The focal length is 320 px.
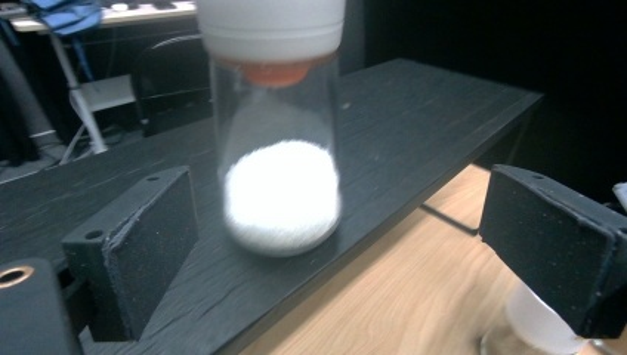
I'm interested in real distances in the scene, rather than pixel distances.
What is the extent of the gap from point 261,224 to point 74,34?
1.336 m

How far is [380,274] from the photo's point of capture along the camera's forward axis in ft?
1.265

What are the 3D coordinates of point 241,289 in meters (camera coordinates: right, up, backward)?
(-0.031, -0.048, -0.138)

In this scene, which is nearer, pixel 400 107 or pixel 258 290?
pixel 258 290

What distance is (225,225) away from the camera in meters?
0.170

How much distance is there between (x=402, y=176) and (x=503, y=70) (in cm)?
85.7

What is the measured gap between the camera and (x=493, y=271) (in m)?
0.396

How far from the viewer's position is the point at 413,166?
216 millimetres

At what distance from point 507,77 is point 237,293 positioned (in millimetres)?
971

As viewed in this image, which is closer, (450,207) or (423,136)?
(423,136)

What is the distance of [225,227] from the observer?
0.169 meters

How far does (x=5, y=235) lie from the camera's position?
0.536 feet

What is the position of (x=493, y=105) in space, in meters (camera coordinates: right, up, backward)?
(0.170, 0.068, -0.303)

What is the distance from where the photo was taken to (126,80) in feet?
5.605

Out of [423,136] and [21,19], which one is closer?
[423,136]

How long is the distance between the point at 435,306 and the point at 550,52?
74.2cm

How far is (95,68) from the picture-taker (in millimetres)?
1685

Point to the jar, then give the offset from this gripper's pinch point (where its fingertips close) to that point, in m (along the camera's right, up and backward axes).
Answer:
(281, 194), offset (-0.022, 0.001, -0.016)
